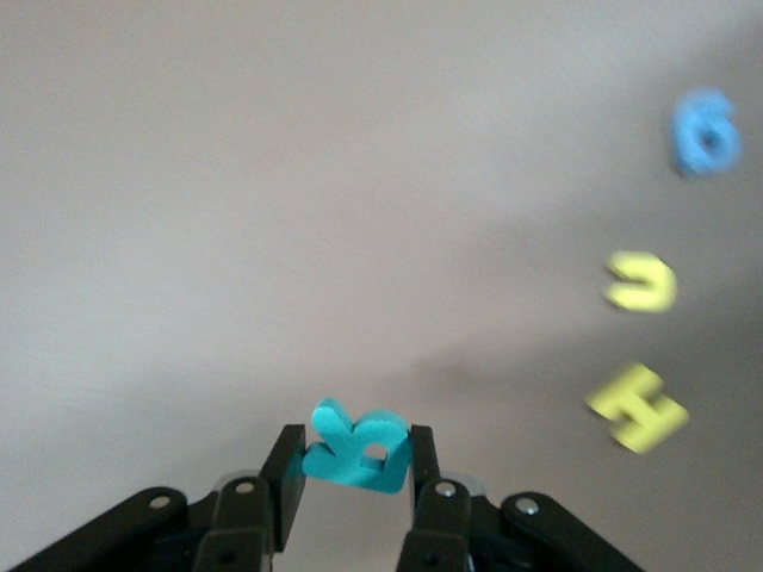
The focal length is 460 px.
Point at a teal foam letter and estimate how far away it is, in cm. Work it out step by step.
Pixel: (355, 448)
Endpoints: (351, 487), (366, 413)
Size in the image = √((366 − 351)² + (487 − 413)²) = 76 px
Physical size ≈ 2.4 cm
Distance from the camera = focal length × physical size / size in the image = 460 × 2.4 / 76 = 14.5 cm
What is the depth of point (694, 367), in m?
0.223
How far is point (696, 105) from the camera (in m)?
0.211
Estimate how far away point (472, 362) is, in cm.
22.7
